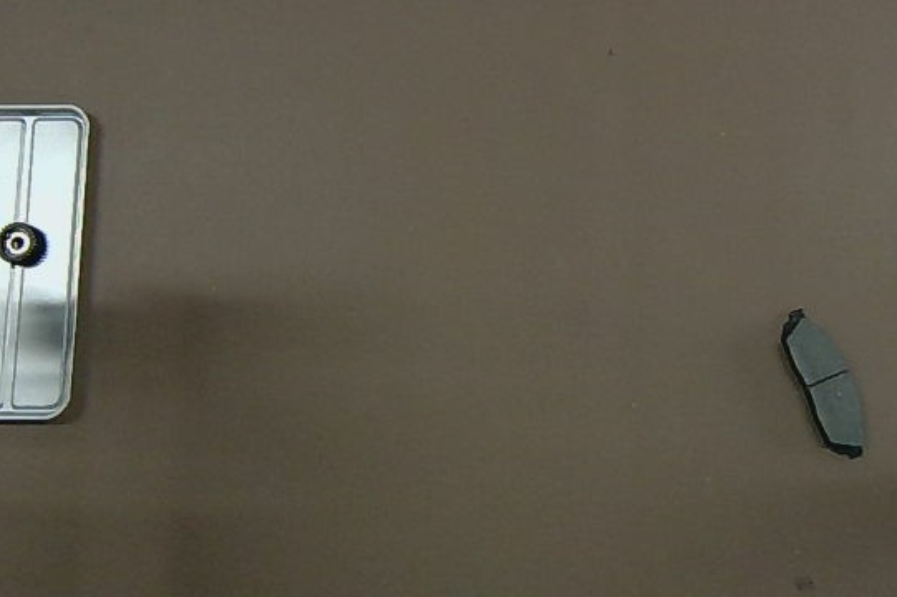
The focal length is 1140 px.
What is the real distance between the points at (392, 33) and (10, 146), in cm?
30.9
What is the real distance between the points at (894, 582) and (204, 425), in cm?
53.4
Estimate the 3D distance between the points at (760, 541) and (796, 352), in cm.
14.5
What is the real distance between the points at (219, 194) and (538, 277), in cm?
25.7
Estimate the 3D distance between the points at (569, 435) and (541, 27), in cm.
32.1
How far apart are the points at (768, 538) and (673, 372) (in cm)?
14.3
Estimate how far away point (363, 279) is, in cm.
88.3
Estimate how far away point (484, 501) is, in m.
0.855
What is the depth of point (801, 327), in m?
0.867
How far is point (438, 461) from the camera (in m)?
0.857
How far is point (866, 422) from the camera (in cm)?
85.8
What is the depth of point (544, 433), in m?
0.859
